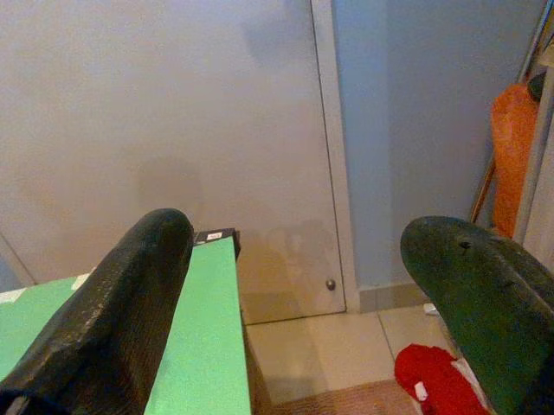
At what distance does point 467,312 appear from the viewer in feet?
0.258

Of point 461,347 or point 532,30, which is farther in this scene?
point 532,30

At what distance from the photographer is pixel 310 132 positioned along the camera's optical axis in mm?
803

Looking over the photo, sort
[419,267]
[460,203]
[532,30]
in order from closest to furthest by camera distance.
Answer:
[419,267], [532,30], [460,203]

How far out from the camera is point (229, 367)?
35.0 centimetres

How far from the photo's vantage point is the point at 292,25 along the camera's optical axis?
0.690 metres

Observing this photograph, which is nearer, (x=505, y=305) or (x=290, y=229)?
(x=505, y=305)

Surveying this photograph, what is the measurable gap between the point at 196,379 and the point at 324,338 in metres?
0.727

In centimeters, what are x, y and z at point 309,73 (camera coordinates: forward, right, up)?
(73.6, 7.2, 27.9)

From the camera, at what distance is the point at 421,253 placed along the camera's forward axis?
9.4 cm

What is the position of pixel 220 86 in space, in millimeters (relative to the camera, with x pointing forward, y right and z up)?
(753, -119, 255)

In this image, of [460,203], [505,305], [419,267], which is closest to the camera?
[505,305]

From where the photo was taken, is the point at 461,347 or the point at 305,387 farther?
the point at 305,387

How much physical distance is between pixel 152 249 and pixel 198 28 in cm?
72.7

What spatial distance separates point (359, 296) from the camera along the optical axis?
1015 mm

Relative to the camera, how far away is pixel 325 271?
3.260ft

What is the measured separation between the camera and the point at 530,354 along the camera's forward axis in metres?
0.063

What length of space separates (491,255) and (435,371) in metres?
0.903

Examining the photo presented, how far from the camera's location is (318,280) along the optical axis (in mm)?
1010

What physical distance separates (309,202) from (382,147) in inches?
8.72

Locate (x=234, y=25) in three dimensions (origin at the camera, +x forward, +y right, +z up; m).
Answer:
(0.691, -0.082, 0.357)

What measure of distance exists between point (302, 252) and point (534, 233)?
21.87 inches

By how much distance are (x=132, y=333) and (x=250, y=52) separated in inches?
28.89
